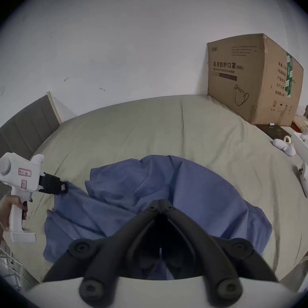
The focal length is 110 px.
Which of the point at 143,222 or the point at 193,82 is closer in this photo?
the point at 143,222

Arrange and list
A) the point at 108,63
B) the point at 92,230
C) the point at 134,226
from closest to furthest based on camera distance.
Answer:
the point at 134,226, the point at 92,230, the point at 108,63

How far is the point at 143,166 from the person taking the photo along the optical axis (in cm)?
29.0

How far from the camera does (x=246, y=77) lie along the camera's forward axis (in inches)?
14.52

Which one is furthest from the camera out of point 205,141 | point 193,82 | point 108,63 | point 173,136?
point 193,82

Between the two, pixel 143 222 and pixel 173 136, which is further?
pixel 173 136

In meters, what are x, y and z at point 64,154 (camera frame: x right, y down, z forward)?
(-0.429, 0.001, 0.437)

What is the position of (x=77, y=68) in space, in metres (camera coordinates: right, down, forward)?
(-0.666, -0.722, 0.650)

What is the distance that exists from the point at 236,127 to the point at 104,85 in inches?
38.89

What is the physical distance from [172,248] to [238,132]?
1.598 ft

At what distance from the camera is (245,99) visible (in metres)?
0.439

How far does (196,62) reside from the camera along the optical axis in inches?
27.43

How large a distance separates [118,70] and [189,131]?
784 mm

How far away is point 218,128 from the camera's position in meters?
0.412

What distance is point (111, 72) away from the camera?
2.400ft

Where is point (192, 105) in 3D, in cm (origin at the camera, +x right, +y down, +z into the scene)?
(23.0, -29.6, 63.5)

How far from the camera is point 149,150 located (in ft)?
1.186

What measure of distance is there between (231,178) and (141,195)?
0.737ft

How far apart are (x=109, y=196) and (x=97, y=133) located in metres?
0.380

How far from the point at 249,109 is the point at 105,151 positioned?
0.716m

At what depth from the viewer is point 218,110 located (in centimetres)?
56.4

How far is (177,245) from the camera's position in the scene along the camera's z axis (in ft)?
0.209

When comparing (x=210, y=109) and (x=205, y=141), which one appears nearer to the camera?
(x=205, y=141)
